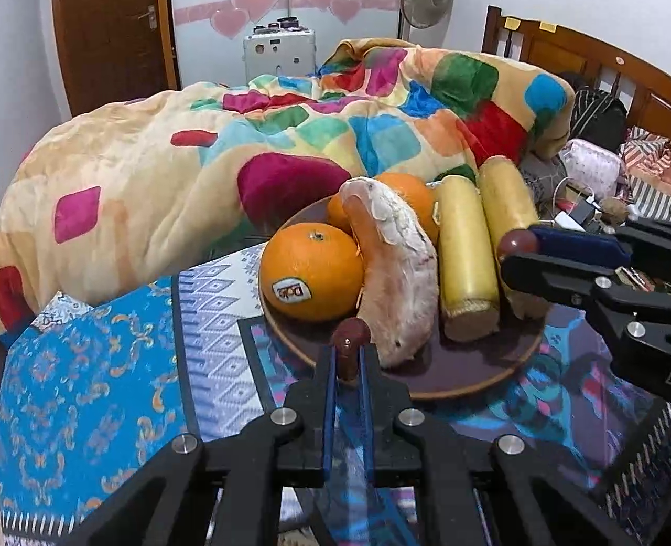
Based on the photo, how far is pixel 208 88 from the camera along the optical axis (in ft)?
2.471

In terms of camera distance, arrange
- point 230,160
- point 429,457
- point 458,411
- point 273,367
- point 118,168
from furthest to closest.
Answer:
point 118,168 → point 230,160 → point 273,367 → point 458,411 → point 429,457

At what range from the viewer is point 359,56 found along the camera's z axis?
34.44 inches

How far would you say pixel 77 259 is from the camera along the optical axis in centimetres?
34.2

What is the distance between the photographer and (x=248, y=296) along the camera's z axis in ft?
0.720

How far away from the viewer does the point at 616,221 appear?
0.564 meters

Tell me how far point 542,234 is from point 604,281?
48 mm

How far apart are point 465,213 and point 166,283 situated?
22.5 centimetres

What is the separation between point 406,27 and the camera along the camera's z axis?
1.527 metres

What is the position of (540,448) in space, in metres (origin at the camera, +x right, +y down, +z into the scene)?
(0.111, 0.096, 0.130)

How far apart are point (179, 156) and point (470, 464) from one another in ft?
1.652

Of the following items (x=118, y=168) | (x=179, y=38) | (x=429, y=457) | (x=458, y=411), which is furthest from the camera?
(x=179, y=38)

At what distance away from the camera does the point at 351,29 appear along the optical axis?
63.39 inches

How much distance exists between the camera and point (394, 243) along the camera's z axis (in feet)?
0.485

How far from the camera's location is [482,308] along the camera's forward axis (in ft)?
0.513

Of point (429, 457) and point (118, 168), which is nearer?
point (429, 457)

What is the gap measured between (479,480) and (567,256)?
11.8 cm

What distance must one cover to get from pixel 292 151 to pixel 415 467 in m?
0.440

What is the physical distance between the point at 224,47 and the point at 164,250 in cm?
173.1

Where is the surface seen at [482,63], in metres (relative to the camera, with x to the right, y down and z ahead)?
(0.300, -0.437, 0.516)

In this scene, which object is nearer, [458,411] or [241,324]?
[458,411]

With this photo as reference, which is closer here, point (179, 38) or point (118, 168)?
point (118, 168)

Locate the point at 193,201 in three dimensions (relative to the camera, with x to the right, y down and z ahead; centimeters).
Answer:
(-17.6, -8.7, 36.6)
